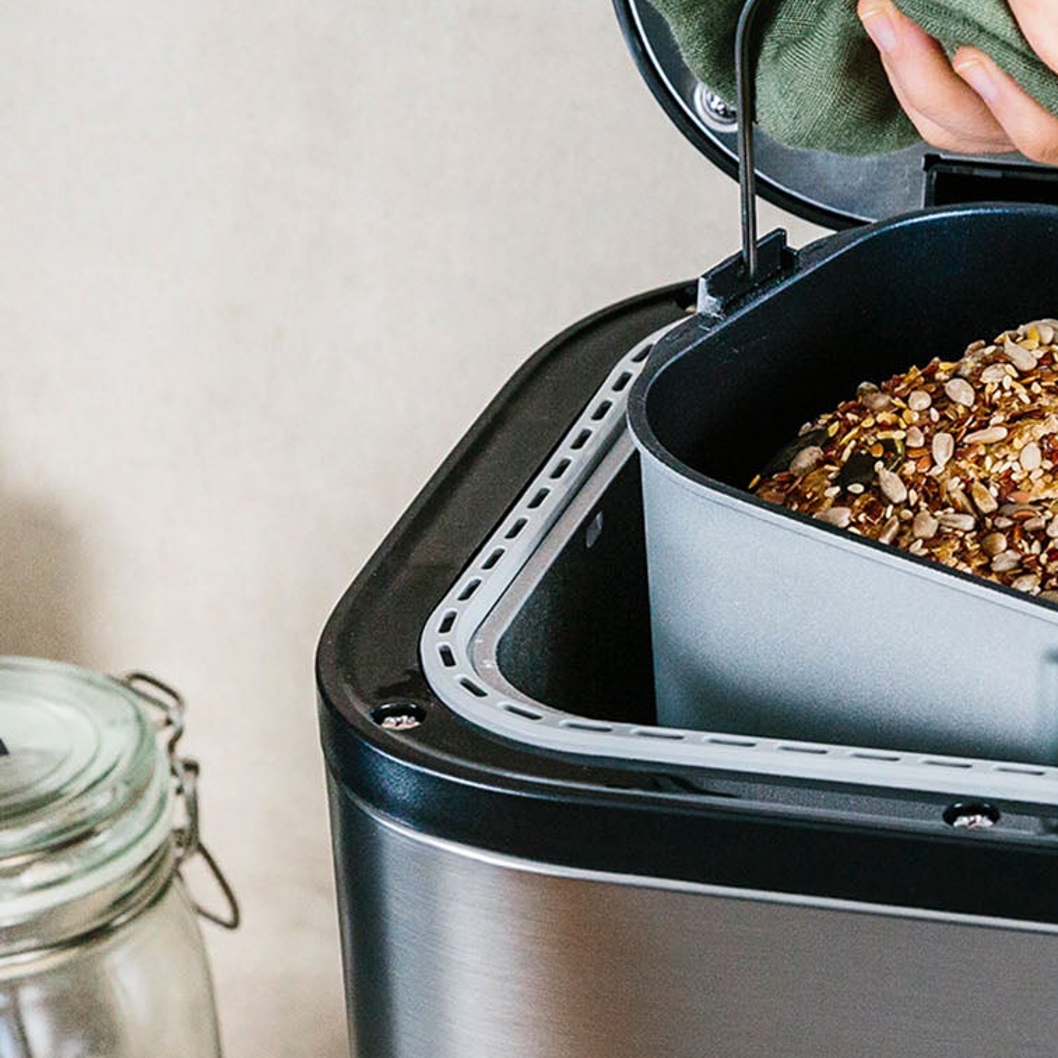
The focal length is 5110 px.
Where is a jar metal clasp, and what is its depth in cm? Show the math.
Location: (185, 800)
Endpoints: (148, 671), (221, 928)
Span in pixels = sqrt((221 - 148)^2 + (928 - 671)^2) = 267 px
Actual span: about 6.4 cm
Distance = focal length * actual span / span in pixels = 5110 * 6.4 / 267 = 122.5 cm
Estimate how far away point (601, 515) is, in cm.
94.8
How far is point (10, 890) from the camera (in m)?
1.120
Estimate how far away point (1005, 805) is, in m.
0.848
